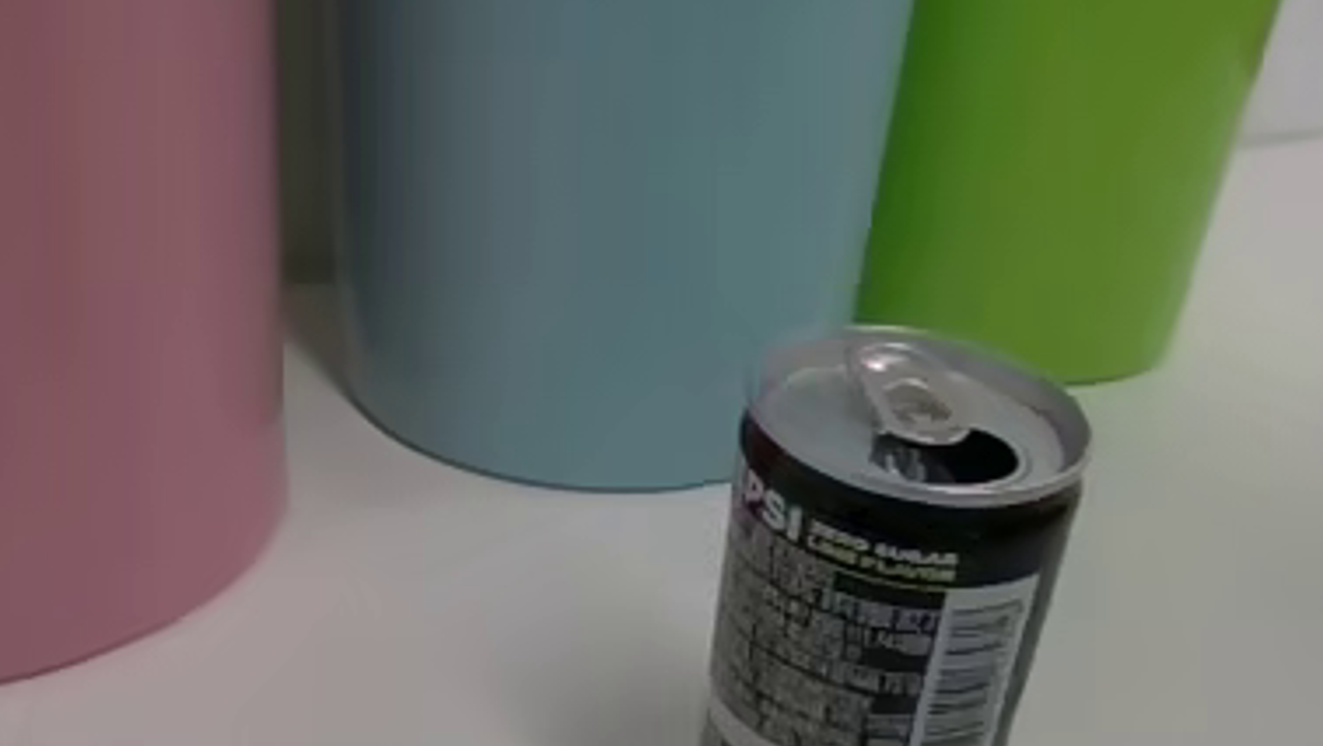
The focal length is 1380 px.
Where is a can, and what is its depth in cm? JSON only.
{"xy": [894, 551], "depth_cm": 19.0}
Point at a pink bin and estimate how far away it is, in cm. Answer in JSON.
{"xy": [124, 43], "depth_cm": 23.5}
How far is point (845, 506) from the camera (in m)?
0.190
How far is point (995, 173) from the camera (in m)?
0.425
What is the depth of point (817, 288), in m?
0.371
